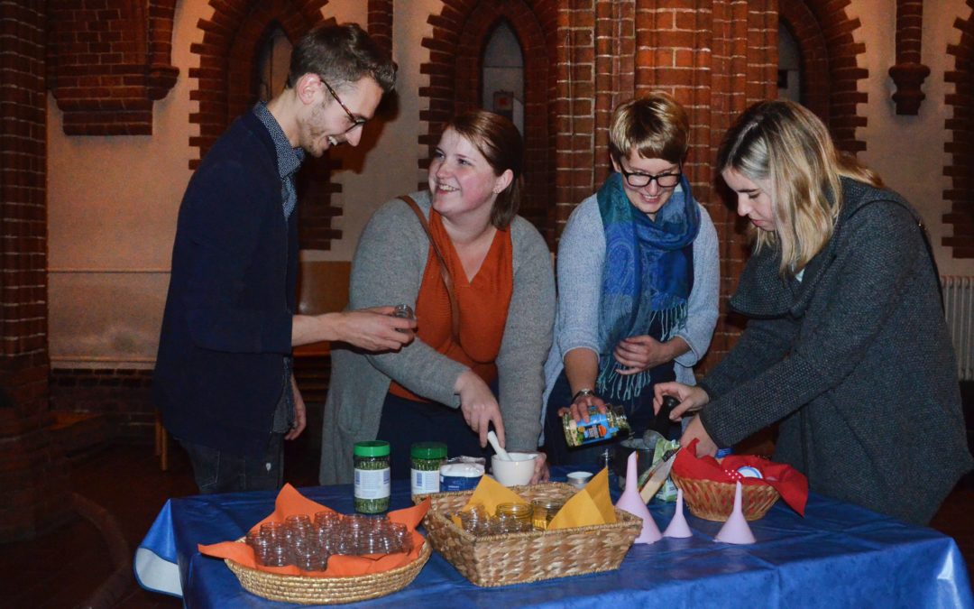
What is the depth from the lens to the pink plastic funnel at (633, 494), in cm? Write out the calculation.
Edges: (627, 457), (653, 543)
Real span across the view ≈ 18.5 cm
Apparent span = √((653 − 627)² + (543 − 457)²) = 90 px
Focal length ≈ 960 px
Depth = focal length × real span ÷ apparent span = 960 × 18.5 ÷ 90 = 197.3 cm
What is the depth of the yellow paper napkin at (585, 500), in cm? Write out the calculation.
Edges: (547, 526), (615, 514)
Real span across the view ≈ 12.9 cm
Apparent span = √((615 − 547)² + (526 − 514)²) = 69 px
Depth = focal length × real span ÷ apparent span = 960 × 12.9 ÷ 69 = 179.5 cm
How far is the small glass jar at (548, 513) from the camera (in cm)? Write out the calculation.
Edges: (531, 503), (564, 503)
Real span across the view ≈ 6.6 cm
Apparent span = 564 − 531 = 33 px
Depth = focal length × real span ÷ apparent span = 960 × 6.6 ÷ 33 = 192.0 cm
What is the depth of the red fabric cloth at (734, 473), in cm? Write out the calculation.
Edges: (670, 473), (807, 501)
Real span across the view ≈ 30.9 cm
Apparent span = √((807 − 670)² + (501 − 473)²) = 140 px
Depth = focal length × real span ÷ apparent span = 960 × 30.9 ÷ 140 = 211.9 cm
